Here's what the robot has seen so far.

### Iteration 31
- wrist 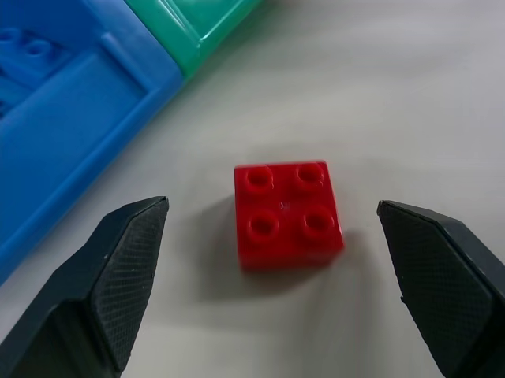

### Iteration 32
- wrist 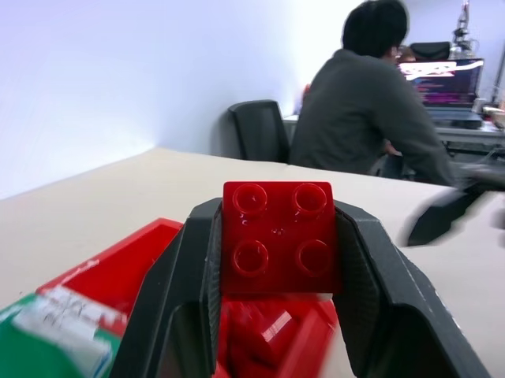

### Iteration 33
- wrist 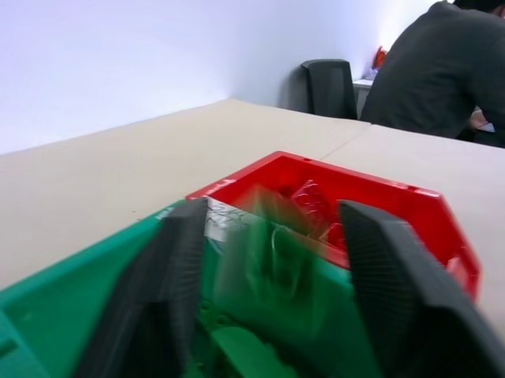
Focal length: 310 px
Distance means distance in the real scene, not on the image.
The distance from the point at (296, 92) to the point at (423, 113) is 15.3 in.
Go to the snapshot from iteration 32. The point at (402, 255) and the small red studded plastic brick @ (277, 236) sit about 1.3 in from each other.
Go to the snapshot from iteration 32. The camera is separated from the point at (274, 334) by 8.5 in.
